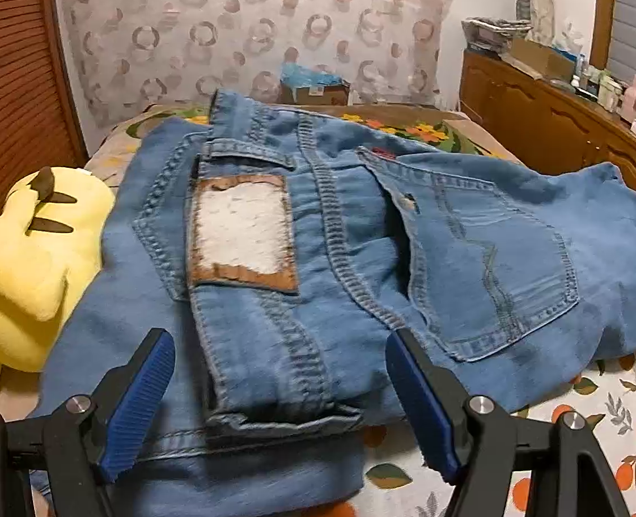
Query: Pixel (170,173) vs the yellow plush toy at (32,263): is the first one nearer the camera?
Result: yes
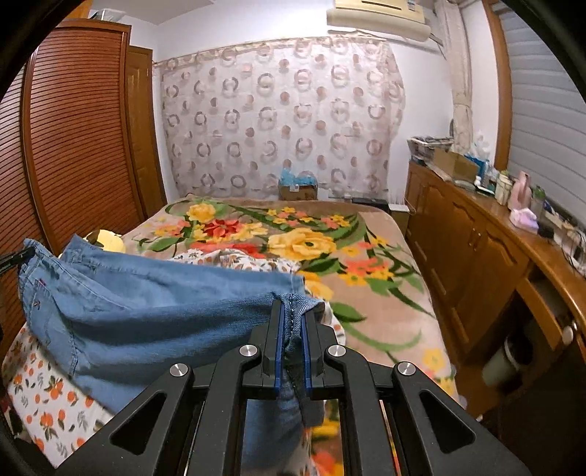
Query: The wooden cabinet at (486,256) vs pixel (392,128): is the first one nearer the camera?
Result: yes
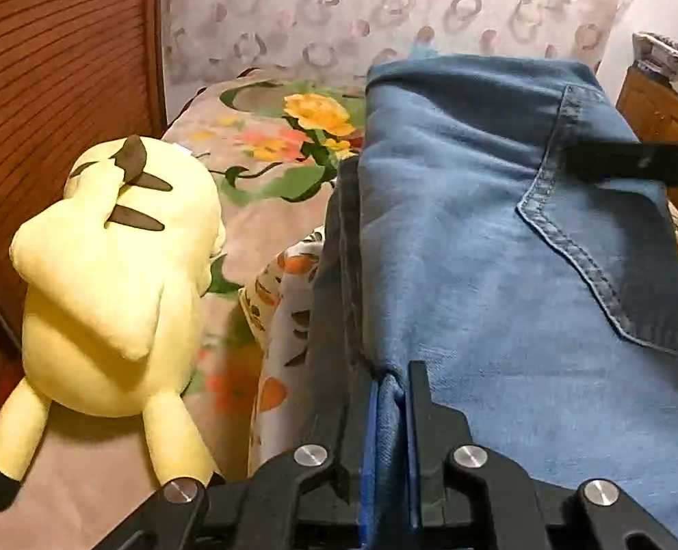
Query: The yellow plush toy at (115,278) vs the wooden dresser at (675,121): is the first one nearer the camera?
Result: yes
